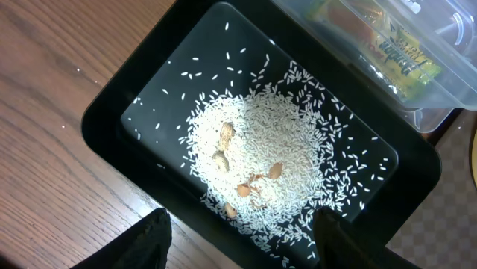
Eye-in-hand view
Operator: what's the forward distance to the black tray at (146, 73) from the fingertips along the approach axis
Roughly is fine.
Robot: Around 15 centimeters forward.
Operator: For alignment with the black tray at (146, 73), would you move the gripper left or right?
Robot: Pretty sure it's left.
